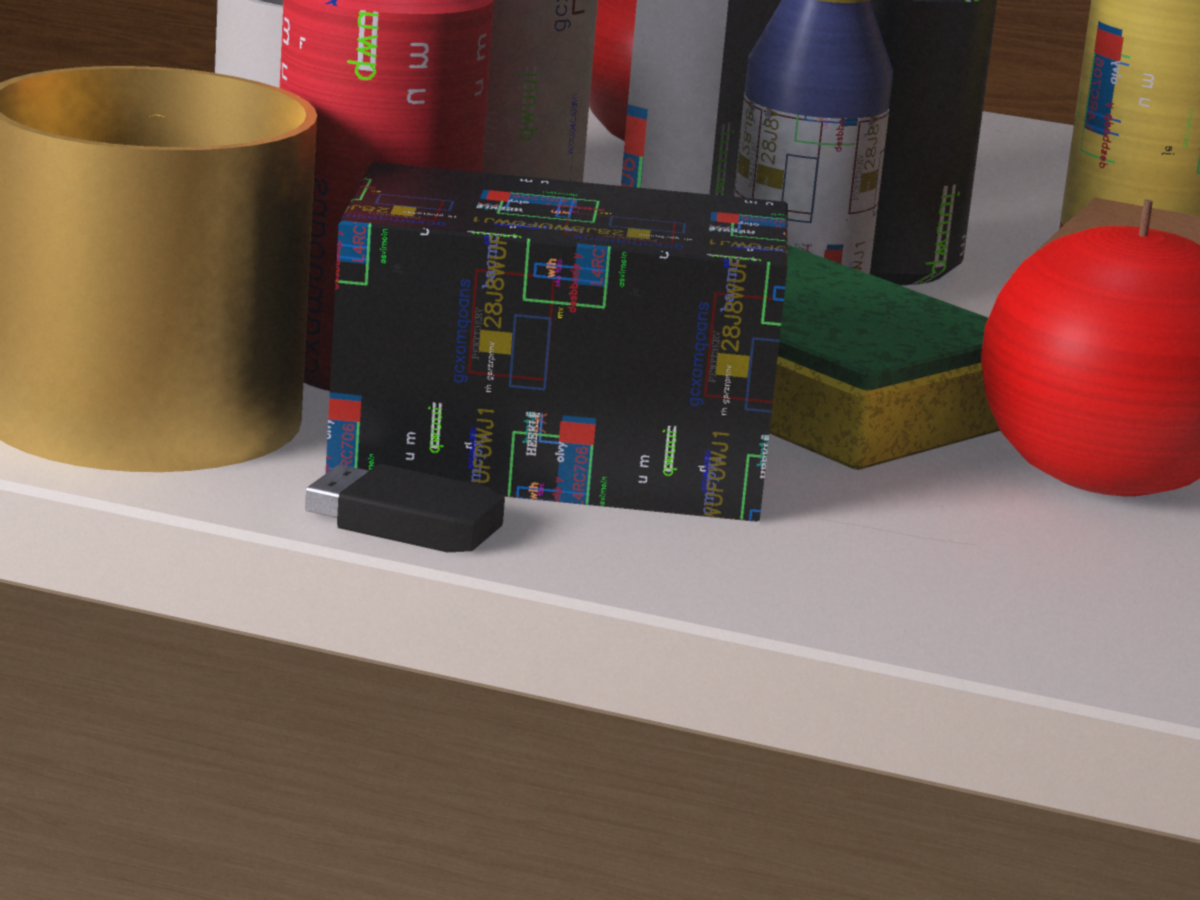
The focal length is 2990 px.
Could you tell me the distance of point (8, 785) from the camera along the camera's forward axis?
8.477 ft

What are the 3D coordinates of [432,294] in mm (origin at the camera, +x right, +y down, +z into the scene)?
(-45, -42, 803)

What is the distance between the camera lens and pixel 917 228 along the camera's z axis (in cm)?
103.0

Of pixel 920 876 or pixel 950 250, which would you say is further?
pixel 920 876

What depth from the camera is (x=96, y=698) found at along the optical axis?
275.8 cm

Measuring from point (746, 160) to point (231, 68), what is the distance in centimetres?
17.2

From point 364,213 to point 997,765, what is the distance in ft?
0.742

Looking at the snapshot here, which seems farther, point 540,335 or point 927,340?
point 927,340

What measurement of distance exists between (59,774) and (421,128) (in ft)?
6.039

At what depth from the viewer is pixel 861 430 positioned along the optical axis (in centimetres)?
86.0

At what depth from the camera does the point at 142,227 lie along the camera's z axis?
0.793 meters

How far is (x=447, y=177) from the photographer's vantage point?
2.781 feet

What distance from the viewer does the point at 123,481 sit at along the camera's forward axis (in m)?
0.811

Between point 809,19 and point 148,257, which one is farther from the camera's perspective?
point 809,19

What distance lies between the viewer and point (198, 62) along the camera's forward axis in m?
4.528

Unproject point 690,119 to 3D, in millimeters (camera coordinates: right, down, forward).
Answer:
(32, -117, 1054)

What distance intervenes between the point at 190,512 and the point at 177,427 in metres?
0.032

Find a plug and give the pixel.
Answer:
(408, 506)
